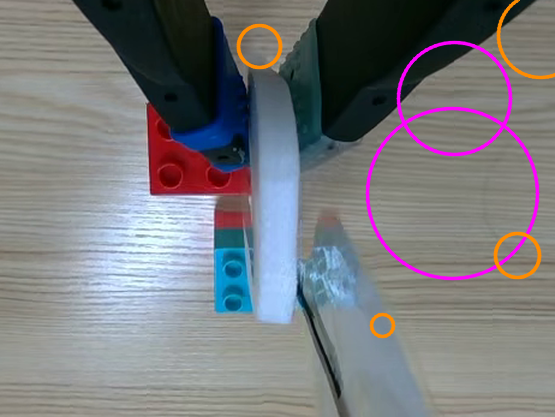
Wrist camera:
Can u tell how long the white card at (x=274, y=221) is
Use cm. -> 5.5 centimeters.
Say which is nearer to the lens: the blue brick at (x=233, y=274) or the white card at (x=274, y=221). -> The white card.
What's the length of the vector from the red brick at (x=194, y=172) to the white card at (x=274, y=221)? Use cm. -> 7.1 centimeters.
